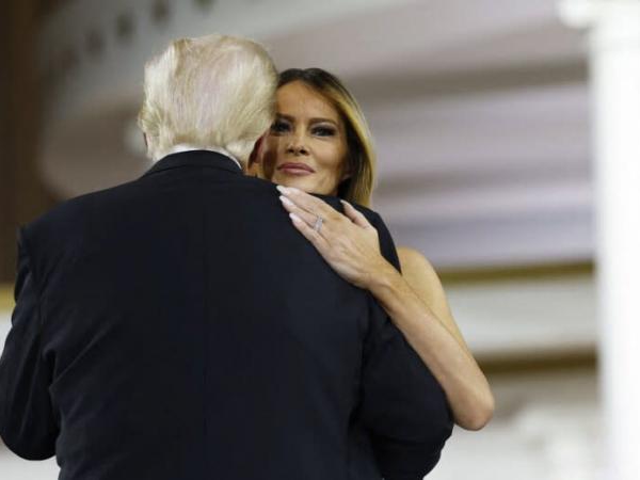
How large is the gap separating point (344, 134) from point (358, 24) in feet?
33.4

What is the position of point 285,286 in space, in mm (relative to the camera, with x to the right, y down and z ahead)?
(-47, 62, 4218)

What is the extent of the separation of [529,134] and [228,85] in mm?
21802

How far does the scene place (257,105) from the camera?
14.3ft

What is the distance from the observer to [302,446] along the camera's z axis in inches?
162

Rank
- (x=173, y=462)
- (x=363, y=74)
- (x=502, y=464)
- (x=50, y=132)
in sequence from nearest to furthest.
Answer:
(x=173, y=462) → (x=502, y=464) → (x=363, y=74) → (x=50, y=132)

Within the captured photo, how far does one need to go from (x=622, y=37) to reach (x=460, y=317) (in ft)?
4.68

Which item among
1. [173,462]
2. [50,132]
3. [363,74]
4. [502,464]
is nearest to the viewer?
[173,462]

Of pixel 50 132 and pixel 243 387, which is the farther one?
pixel 50 132

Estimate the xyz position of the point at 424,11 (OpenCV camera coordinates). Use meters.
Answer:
(0.51, -1.13, 15.47)

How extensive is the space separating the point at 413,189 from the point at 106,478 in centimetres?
2673

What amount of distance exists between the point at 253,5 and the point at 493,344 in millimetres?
3522

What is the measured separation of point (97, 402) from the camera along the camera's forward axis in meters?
4.17

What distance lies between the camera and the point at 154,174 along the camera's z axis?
4419mm

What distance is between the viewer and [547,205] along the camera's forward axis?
1266 inches

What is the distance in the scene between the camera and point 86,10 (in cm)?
2176

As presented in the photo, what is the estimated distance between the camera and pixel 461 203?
3232 centimetres

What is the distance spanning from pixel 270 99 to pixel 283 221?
193 millimetres

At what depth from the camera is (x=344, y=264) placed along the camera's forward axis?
4304mm

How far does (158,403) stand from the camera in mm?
4143

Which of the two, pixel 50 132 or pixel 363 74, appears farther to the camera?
pixel 50 132

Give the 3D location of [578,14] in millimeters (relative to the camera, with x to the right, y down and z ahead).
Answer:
(1134, -989, 13739)

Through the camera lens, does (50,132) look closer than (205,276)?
No
